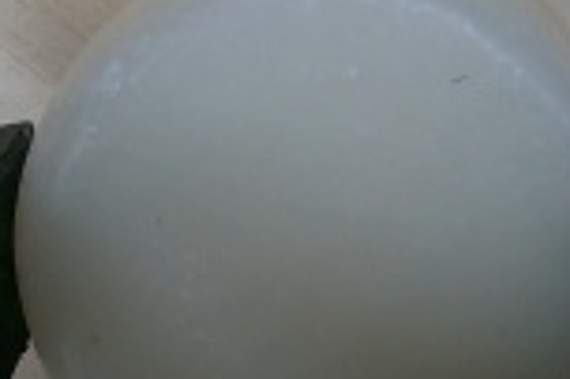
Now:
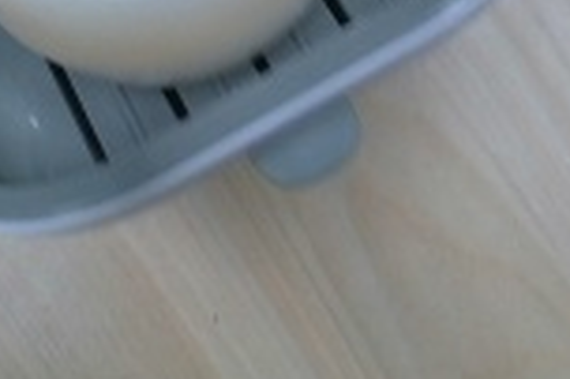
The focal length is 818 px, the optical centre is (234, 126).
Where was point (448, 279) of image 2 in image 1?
out of view
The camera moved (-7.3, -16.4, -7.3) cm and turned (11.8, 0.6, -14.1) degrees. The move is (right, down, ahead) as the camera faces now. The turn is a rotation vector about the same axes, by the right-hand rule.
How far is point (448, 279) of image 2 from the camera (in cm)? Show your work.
Match in image 1: out of view, so can't triangulate
Depth by eye ~ 20.3 cm
